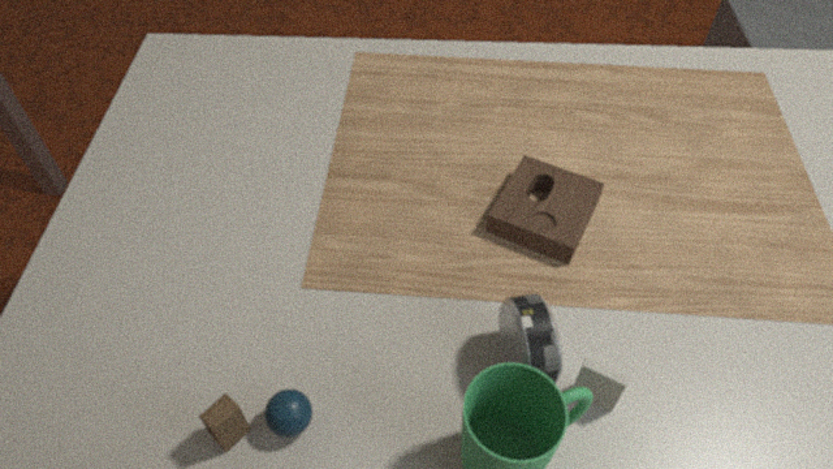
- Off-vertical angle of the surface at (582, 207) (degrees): 89
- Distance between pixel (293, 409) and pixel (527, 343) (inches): 8.2
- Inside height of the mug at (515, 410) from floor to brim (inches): 3.8
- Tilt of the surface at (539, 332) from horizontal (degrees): 20
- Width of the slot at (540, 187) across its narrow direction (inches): 1.0
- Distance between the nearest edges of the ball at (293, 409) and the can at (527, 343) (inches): 7.3
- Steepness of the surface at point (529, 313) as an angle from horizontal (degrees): 8
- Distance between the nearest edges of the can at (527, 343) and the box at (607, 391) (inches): 0.7
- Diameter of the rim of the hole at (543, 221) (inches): 1.1
